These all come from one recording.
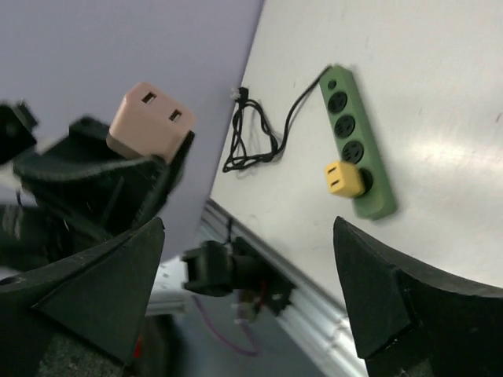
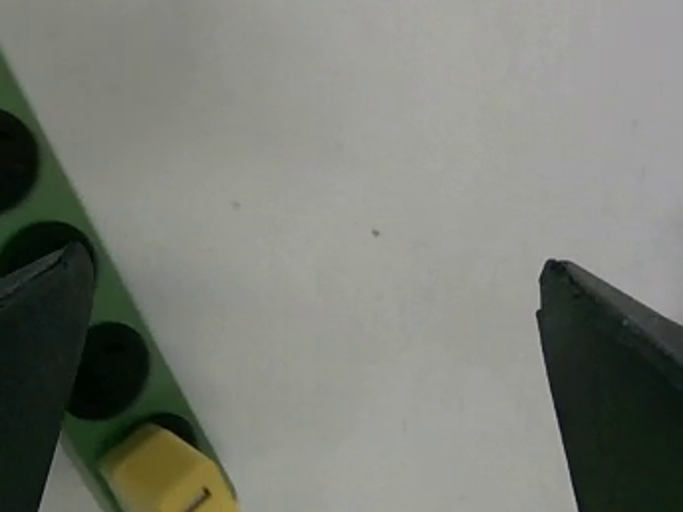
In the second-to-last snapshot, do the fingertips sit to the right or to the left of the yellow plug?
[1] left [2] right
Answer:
1
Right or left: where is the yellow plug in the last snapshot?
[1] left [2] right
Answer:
1
